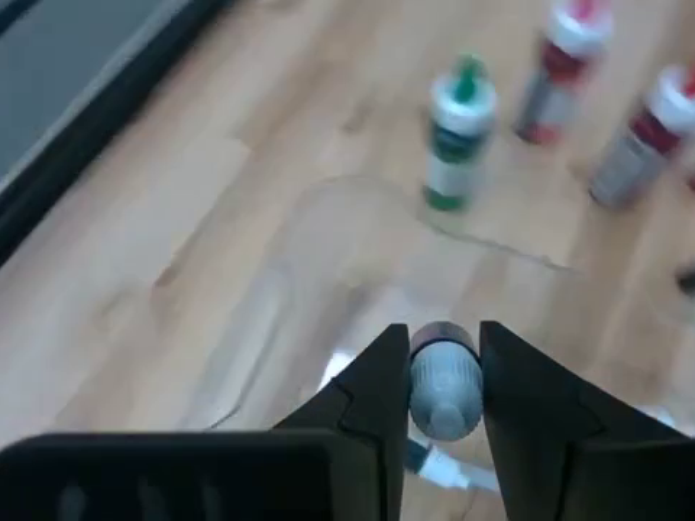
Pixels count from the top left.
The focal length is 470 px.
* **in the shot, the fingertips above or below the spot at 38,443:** above
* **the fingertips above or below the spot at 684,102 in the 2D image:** below
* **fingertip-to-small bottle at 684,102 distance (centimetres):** 20.2
